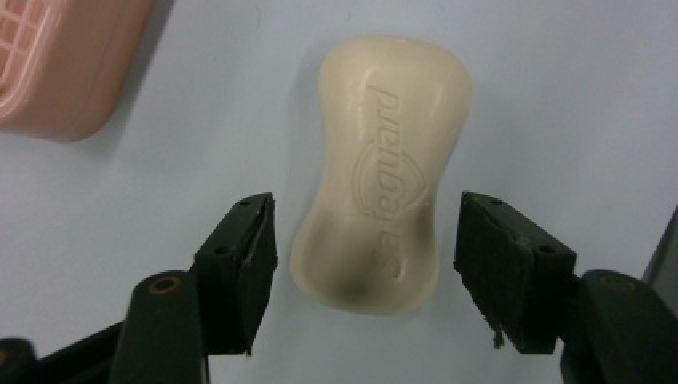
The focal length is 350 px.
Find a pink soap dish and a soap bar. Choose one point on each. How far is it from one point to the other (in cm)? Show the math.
Pink soap dish: at (69, 39), depth ≈ 10.6 cm
Soap bar: at (394, 84), depth ≈ 10.8 cm
Gap across the image ≈ 10.1 cm
Depth gap = 10.8 − 10.6 = 0.2 cm
Distance = √(gap across the image² + depth gap²) = √(10.1² + 0.2²) = 10.1 cm
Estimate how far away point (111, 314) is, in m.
0.145
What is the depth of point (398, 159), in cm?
10.8
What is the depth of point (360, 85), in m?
0.108
